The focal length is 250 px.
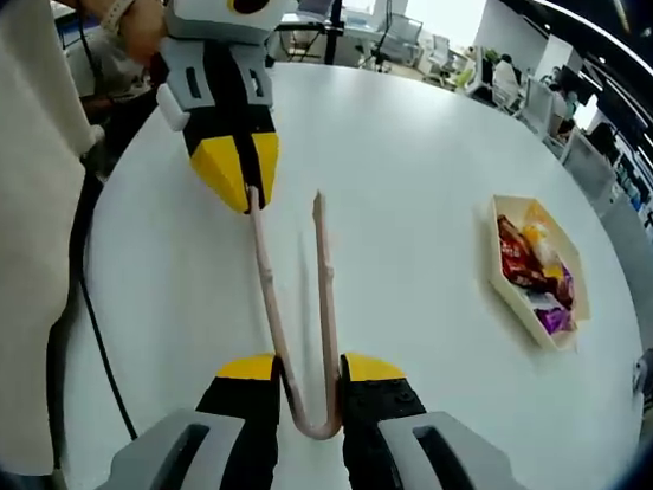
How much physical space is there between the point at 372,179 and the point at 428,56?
4.54 m

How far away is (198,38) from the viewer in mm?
110

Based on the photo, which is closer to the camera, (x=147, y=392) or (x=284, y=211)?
(x=147, y=392)

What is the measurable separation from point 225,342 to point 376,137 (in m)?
0.31

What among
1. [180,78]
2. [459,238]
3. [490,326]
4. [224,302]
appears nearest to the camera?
[180,78]

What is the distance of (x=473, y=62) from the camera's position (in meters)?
2.46

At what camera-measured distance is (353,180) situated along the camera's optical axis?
0.864 feet

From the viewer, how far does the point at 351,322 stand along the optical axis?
0.18 m

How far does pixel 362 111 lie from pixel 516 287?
0.34m

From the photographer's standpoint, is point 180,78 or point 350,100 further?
point 350,100

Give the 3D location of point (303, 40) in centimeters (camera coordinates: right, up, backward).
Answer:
(-31.4, 324.6, -299.8)

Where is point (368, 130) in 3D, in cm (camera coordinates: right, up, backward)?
(6.3, 16.5, -33.5)

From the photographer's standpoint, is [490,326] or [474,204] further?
[474,204]

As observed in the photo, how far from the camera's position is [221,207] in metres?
0.22

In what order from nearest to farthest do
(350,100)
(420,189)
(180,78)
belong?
(180,78), (420,189), (350,100)

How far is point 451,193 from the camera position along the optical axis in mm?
284

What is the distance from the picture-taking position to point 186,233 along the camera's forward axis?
0.19m

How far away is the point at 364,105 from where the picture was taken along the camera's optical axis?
1.280 feet

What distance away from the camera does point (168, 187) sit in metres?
0.22

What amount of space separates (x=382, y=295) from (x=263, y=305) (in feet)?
0.30

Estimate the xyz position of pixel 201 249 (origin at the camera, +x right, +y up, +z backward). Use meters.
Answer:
(-0.103, -0.004, -0.189)

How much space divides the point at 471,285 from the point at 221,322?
220 mm

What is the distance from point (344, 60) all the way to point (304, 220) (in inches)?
95.24
